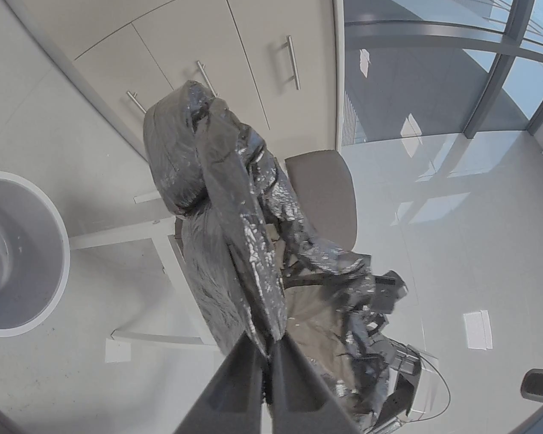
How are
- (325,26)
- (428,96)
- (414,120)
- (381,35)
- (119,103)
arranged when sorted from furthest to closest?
(414,120) → (428,96) → (381,35) → (119,103) → (325,26)

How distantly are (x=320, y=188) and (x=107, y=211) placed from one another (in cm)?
70.4

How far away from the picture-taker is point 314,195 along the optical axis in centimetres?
68.2

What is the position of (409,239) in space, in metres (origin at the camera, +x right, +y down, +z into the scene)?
(0.807, 0.134, 1.172)

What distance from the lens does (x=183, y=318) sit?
951 mm

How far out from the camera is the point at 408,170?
53.10 inches

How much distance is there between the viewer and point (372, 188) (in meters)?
1.351

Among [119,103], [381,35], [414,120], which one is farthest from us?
[414,120]

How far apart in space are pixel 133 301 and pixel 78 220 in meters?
0.348

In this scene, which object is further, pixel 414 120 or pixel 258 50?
pixel 414 120

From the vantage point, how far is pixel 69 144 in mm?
482

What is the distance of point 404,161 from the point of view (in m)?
1.381

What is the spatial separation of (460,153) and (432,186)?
439mm

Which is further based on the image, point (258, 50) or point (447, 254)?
point (447, 254)

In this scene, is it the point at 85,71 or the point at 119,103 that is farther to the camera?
the point at 119,103

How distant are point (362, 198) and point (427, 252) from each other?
0.512m

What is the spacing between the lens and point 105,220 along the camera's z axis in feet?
2.029

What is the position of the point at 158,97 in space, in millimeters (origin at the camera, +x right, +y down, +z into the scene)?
(-322, -343, 537)

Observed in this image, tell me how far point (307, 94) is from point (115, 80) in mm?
540

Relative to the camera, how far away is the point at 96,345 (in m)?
0.488

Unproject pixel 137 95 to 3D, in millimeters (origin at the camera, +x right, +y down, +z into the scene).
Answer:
(-381, -349, 518)

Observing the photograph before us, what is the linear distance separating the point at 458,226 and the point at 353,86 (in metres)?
1.050

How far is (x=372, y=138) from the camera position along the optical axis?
143.2 cm
